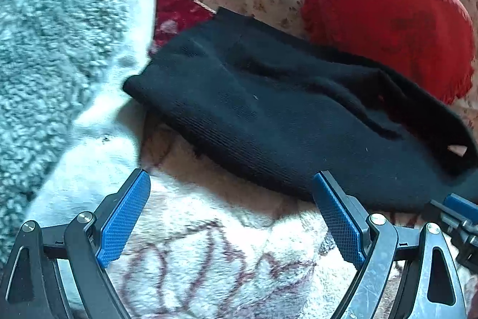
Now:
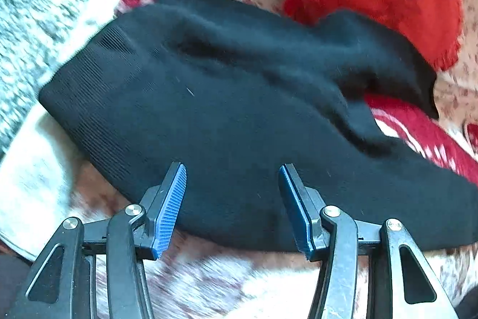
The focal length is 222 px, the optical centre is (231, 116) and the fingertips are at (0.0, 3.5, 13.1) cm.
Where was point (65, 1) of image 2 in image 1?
[98, 38]
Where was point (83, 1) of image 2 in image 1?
[116, 39]
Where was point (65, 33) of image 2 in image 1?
[99, 72]
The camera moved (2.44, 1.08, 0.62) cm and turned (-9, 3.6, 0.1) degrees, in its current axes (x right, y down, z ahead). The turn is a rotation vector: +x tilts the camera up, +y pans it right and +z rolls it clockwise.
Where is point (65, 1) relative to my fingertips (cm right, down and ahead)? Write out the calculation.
Match in image 1: (98, 38)
Lens distortion: too large to triangulate
Depth by eye ≈ 15.3 cm
Right of the camera ≈ -16.6 cm
Down from the camera ≈ -11.5 cm
Offset = (right, down, depth) − fingertips = (-16.6, -11.5, 15.3) − (0.0, 3.5, 13.1) = (-16.6, -15.0, 2.2) cm
If I closed now, would that point be between the fingertips? no
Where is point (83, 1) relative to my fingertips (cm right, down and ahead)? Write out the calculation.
Match in image 1: (116, 39)
Lens distortion: too large to triangulate
Depth by eye ≈ 17.0 cm
Right of the camera ≈ -15.5 cm
Down from the camera ≈ -12.0 cm
Offset = (right, down, depth) − fingertips = (-15.5, -12.0, 17.0) − (0.0, 3.5, 13.1) = (-15.5, -15.5, 3.9) cm
If I closed now, would that point be between the fingertips? no
